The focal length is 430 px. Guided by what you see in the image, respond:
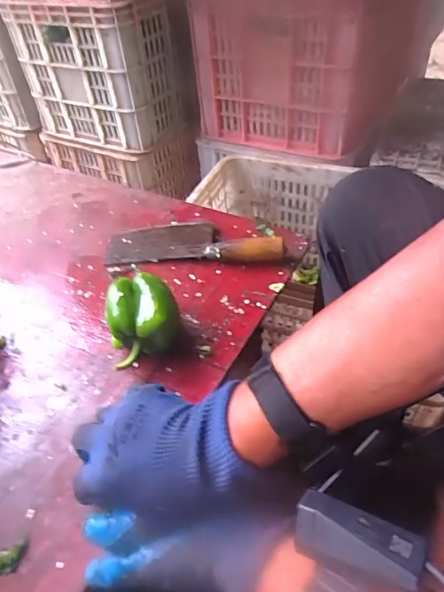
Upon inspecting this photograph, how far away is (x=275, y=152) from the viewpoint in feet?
2.863

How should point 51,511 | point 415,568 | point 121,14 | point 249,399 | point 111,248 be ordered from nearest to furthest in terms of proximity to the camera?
point 415,568, point 249,399, point 51,511, point 111,248, point 121,14

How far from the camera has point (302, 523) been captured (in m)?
0.259

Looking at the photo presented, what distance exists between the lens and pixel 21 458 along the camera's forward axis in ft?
1.299

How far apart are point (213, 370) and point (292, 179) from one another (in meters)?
0.550

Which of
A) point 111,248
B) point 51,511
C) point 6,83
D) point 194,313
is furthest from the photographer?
point 6,83

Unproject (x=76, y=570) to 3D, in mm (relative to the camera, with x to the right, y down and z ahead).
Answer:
(-113, 214, 332)

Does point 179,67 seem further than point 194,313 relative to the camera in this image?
Yes

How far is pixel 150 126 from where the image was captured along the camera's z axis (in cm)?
90.0

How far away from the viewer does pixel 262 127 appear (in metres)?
0.875

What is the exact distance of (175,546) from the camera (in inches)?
11.78

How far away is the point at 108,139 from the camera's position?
92.0 cm

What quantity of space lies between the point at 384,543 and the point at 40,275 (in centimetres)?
50.1

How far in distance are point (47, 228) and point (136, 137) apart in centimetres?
35.1

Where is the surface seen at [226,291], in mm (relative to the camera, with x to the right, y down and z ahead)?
(5, -6, 530)

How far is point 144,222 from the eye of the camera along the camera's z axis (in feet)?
2.105

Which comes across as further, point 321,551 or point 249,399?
point 249,399

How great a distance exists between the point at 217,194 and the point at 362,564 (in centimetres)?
72.8

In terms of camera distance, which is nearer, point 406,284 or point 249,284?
point 406,284

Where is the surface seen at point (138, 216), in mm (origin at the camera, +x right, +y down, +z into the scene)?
(-129, -123, 652)

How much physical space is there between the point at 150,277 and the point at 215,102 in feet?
1.847

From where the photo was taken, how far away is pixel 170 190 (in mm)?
1025

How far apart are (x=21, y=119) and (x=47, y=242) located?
0.574 m
